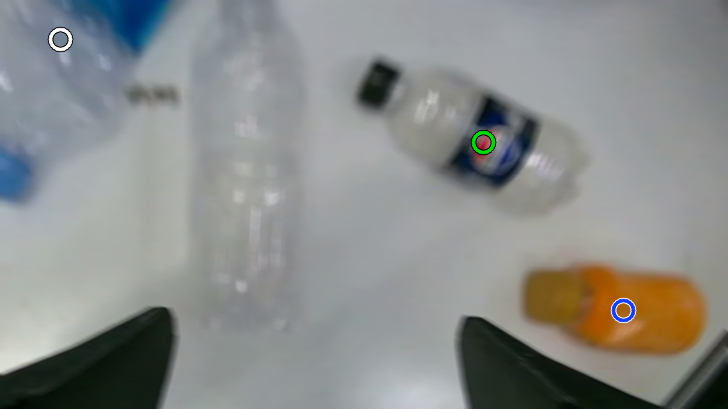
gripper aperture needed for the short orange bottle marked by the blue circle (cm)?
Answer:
5.5 cm
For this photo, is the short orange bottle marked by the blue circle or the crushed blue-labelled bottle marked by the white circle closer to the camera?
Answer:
the crushed blue-labelled bottle
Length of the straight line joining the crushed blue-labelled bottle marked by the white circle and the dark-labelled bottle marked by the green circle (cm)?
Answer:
24.0 cm
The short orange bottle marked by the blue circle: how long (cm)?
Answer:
12.7 cm
